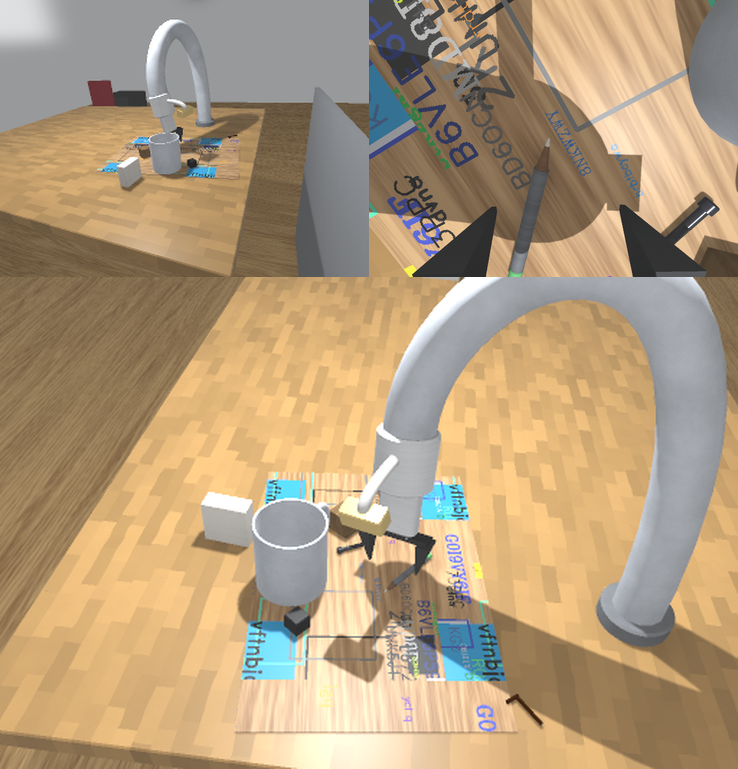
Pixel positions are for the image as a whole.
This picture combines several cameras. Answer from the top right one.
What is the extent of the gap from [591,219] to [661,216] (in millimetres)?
39

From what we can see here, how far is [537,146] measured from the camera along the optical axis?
14.7 centimetres

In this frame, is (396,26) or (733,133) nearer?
(733,133)

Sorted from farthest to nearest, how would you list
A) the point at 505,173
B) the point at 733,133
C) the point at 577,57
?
the point at 505,173 > the point at 577,57 > the point at 733,133

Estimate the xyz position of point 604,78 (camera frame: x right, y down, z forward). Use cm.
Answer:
(2.5, -3.0, 13.4)

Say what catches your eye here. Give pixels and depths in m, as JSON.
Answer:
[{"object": "pen", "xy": [530, 213], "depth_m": 0.148}, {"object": "bolt", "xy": [694, 219], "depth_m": 0.142}]

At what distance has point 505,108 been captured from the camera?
0.143 meters

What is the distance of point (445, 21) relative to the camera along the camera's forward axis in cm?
13.4

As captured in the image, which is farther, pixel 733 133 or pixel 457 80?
pixel 457 80

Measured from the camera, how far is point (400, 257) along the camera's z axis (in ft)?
0.575

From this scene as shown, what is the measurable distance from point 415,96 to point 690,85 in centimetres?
14.2

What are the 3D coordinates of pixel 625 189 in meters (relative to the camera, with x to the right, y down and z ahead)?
(0.040, 0.029, 0.149)

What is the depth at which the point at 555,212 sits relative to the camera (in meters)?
0.156

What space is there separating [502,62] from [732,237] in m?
0.158

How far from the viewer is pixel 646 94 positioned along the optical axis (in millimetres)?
134

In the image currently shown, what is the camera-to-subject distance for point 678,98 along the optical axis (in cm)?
13.3

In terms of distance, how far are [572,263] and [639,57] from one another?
12.4 cm

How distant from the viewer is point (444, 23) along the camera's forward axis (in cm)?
13.4
